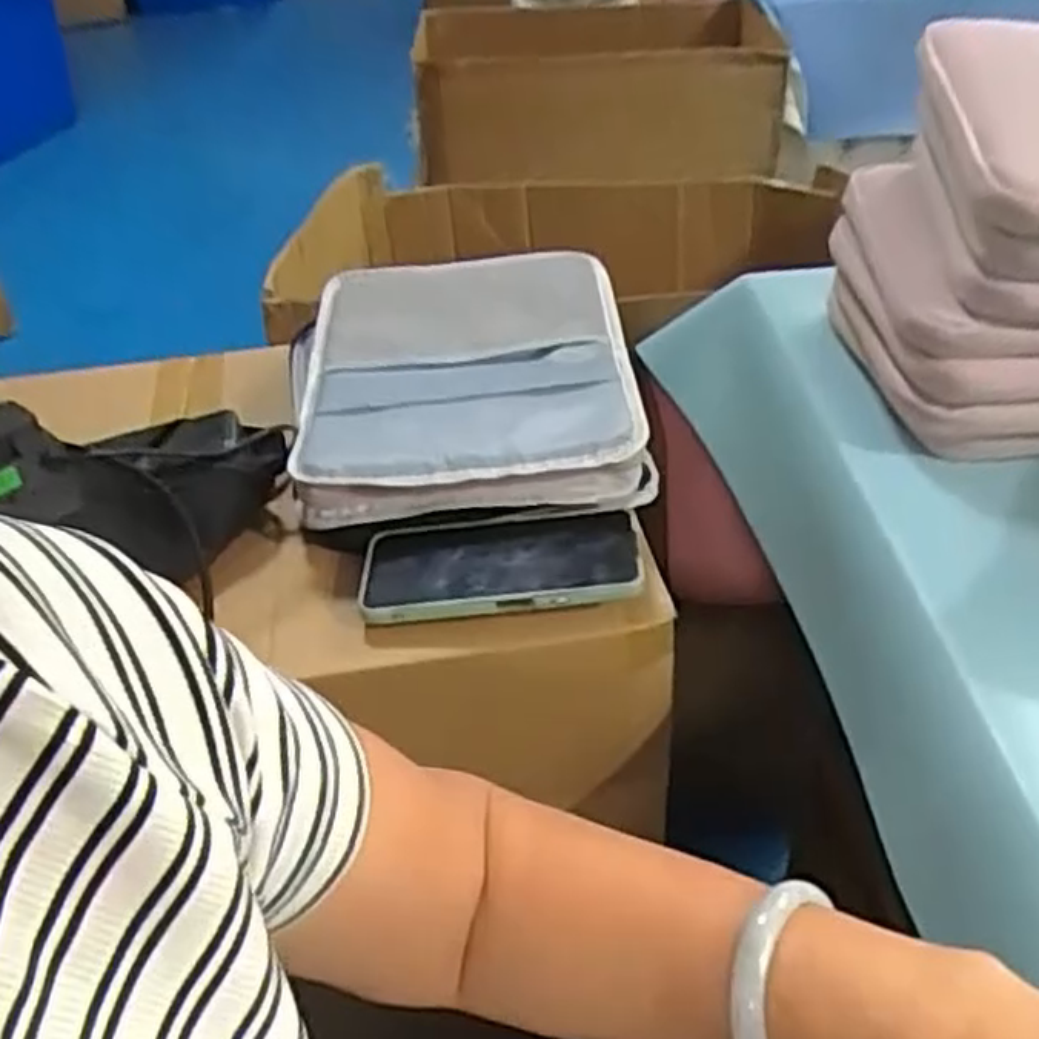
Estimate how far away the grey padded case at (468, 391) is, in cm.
73.3
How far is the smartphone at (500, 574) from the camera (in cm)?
60.4
